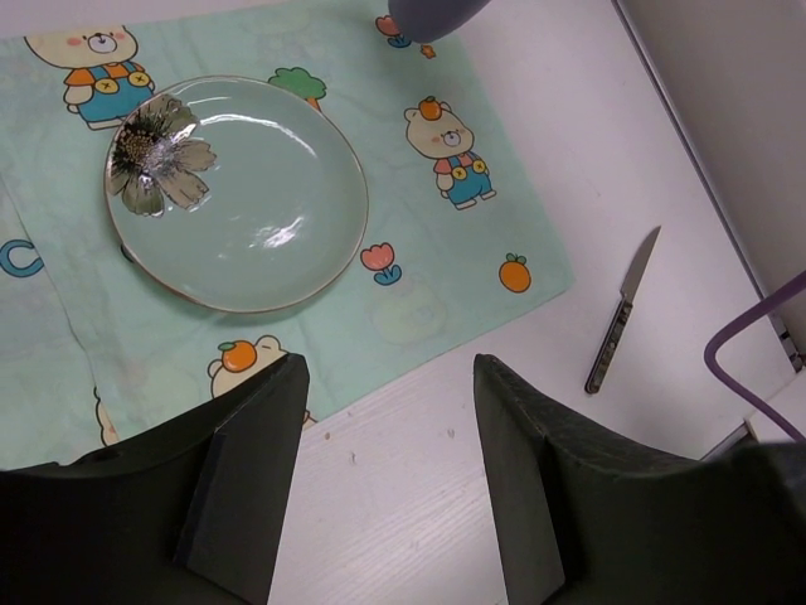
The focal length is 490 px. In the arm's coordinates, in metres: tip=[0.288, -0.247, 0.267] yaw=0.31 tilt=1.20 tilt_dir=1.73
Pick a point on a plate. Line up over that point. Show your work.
Plate: pixel (241, 189)
Going straight down, the gripper lands at: (280, 417)
Gap right in the picture ≈ -0.044 m
Gap up in the picture ≈ 0.180 m
Picture right, in the arm's axes = (cos(yaw), sin(yaw)) = (cos(0.31), sin(0.31)) = (0.952, 0.305)
Picture up, in the arm's axes = (-sin(yaw), cos(yaw)) = (-0.305, 0.952)
Move = gap right × picture right + gap up × picture up = -0.044 × (0.952, 0.305) + 0.180 × (-0.305, 0.952) = (-0.097, 0.158) m
New position = tip + move = (0.288, -0.247) + (-0.097, 0.158) = (0.191, -0.089) m
Length of the move = √((-0.097)² + 0.158²) = 0.185 m
Already lined up (within 0.02 m)? 0.185 ≥ 0.02, so no
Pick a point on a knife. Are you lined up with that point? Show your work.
Knife: pixel (620, 323)
Going straight down, the gripper lands at: (280, 417)
Gap right in the picture ≈ 0.344 m
Gap up in the picture ≈ 0.103 m
Picture right, in the arm's axes = (cos(yaw), sin(yaw)) = (cos(0.31), sin(0.31)) = (0.952, 0.305)
Picture up, in the arm's axes = (-sin(yaw), cos(yaw)) = (-0.305, 0.952)
Move = gap right × picture right + gap up × picture up = 0.344 × (0.952, 0.305) + 0.103 × (-0.305, 0.952) = (0.296, 0.203) m
New position = tip + move = (0.288, -0.247) + (0.296, 0.203) = (0.584, -0.044) m
Length of the move = √(0.296² + 0.203²) = 0.359 m
Lined up (within 0.02 m)? 0.359 ≥ 0.02, so no
